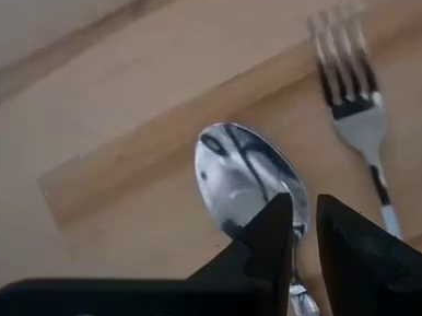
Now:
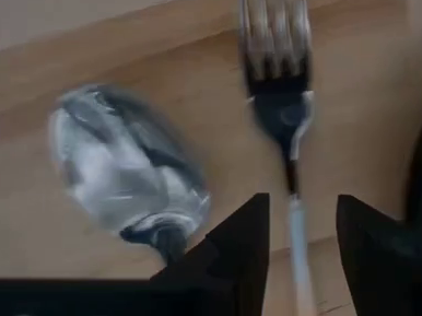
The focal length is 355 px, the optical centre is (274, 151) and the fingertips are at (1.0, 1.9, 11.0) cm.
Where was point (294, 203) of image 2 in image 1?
[384, 203]
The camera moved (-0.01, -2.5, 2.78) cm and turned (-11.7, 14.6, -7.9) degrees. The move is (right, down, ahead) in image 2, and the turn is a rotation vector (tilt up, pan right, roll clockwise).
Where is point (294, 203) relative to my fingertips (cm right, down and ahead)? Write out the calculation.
Match in image 1: (384, 203)
Lens distortion: small
Corrected for the turn = (384, 203) rotated by (11.7, -14.6, 7.9) degrees = (287, 137)
Shift in y = 137 - 203 = -66 px
Pixels from centre = 137 - 151 = -14 px
Depth = (focal length * move down - pixels from centre * move ahead) / shift = (355 * (-2.5) - (-14) * 2.78) / (-66) = (-887.5 - (-38.92)) / (-66) = -848.58 / (-66) = 12.9 cm
Right of the camera = (x - centre x) * depth / focal length = (294 - 274) * 12.9 / 355 = 0.7 cm
Down from the camera = (y - centre y) * depth / focal length = (203 - 151) * 12.9 / 355 = 1.9 cm
Offset = (right, down, depth) - fingertips = (0.7, 1.9, 12.9) - (1.0, 1.9, 11.0) = (-0.3, 0.0, 1.9) cm
Would closing now pinch that exact spot? no
